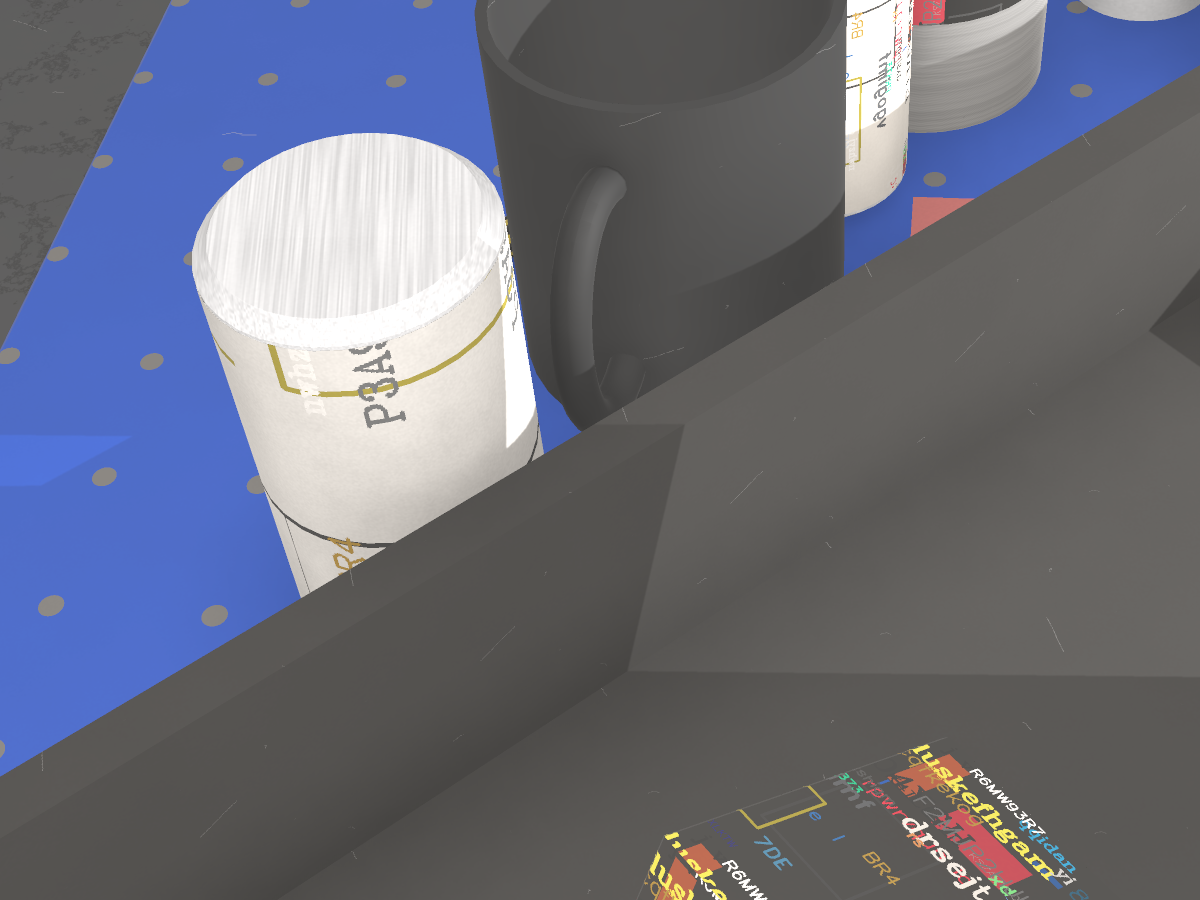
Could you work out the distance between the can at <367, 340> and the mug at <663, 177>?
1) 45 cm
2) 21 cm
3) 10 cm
3
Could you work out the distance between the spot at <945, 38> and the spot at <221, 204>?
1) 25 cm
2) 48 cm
1
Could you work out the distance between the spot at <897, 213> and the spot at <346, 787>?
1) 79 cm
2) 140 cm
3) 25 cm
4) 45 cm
3
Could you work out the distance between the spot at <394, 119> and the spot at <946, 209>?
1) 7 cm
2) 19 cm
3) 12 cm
2
